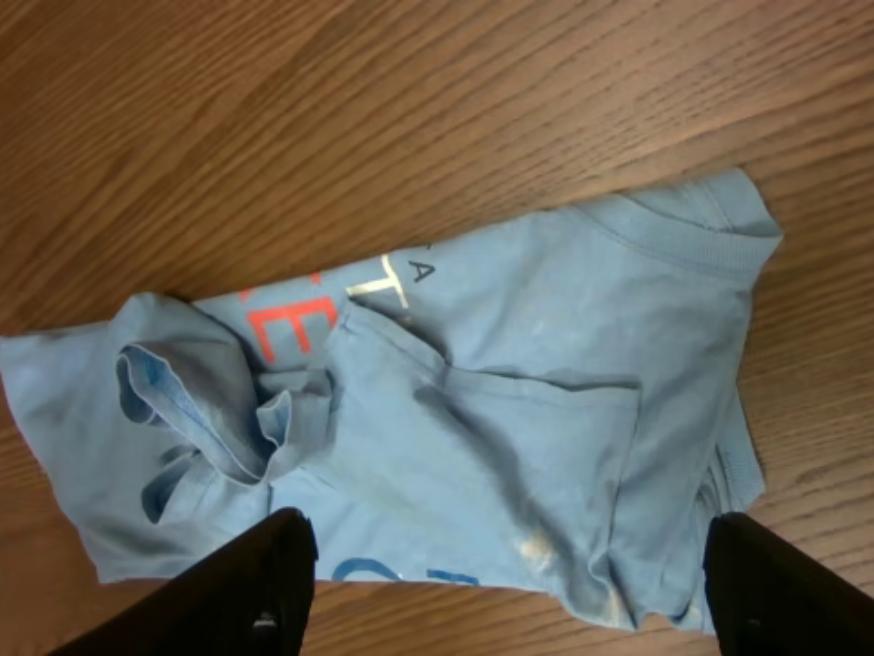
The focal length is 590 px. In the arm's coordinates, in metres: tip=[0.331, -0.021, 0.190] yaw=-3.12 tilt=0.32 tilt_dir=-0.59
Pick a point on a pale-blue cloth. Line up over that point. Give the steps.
Pale-blue cloth: pixel (463, 394)
Where the gripper would land: (616, 307)
Error right in the image ≈ -0.075 m
Error up in the image ≈ -0.050 m
Image right, in the arm's axes = (cos(yaw), sin(yaw)) = (cos(-3.12), sin(-3.12)) = (-1.000, -0.022)
Image up, in the arm's axes = (-sin(yaw), cos(yaw)) = (0.022, -1.000)
Move = error right × image right + error up × image up = -0.075 × (-1.000, -0.022) + (-0.050) × (0.022, -1.000) = (0.074, 0.052) m
Goal = tip + move = (0.331, -0.021) + (0.074, 0.052) = (0.405, 0.031) m
Distance to move = √(0.074² + 0.052²) = 0.090 m
Already lined up (within 0.02 m)? 0.090 ≥ 0.02, so no
